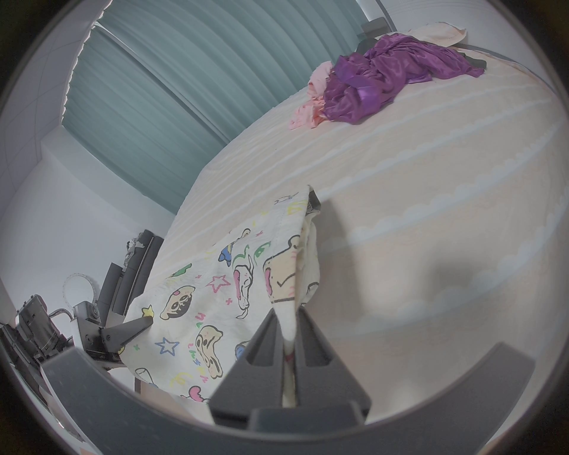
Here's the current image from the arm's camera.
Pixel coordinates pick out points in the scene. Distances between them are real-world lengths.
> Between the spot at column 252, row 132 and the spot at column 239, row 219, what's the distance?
Estimated: 0.687 m.
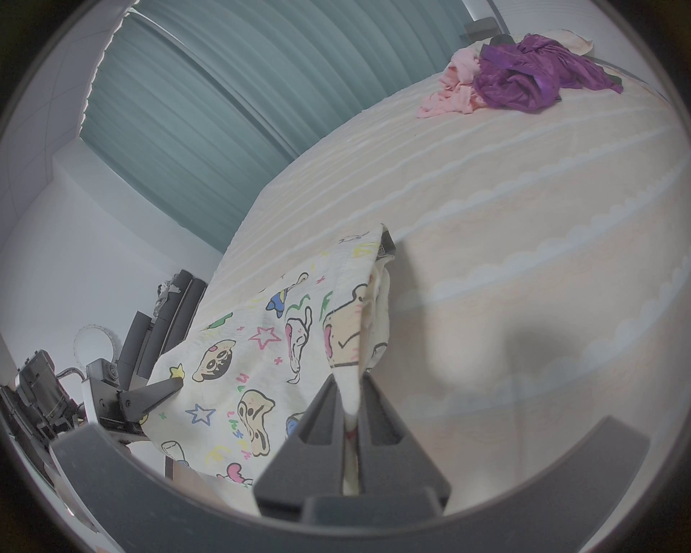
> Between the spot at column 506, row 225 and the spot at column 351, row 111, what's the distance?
Estimated: 1.488 m.
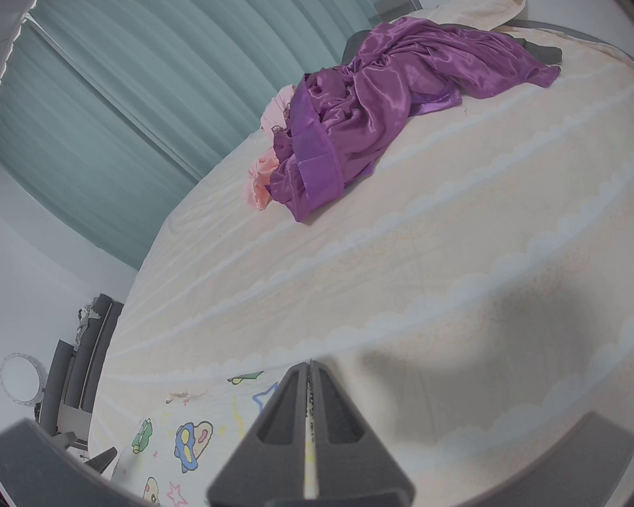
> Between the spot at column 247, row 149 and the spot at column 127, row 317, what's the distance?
Estimated: 0.788 m.
